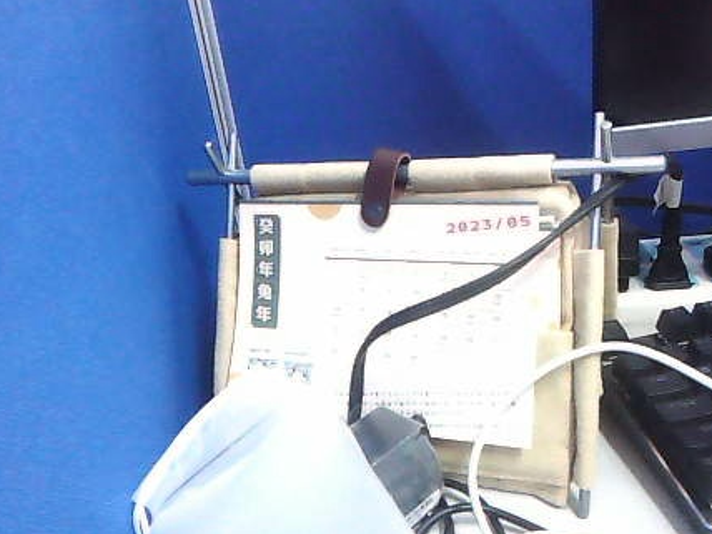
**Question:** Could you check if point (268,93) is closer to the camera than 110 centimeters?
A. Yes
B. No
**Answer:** A. Yes

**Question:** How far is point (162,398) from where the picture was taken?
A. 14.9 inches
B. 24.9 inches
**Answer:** A. 14.9 inches

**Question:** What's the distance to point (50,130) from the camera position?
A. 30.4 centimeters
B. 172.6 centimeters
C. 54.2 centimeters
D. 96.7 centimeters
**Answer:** A. 30.4 centimeters

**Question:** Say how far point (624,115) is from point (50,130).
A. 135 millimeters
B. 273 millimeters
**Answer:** B. 273 millimeters

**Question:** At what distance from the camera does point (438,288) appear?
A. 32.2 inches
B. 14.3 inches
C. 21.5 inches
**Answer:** B. 14.3 inches

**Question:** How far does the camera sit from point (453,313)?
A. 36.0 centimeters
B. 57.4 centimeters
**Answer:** A. 36.0 centimeters

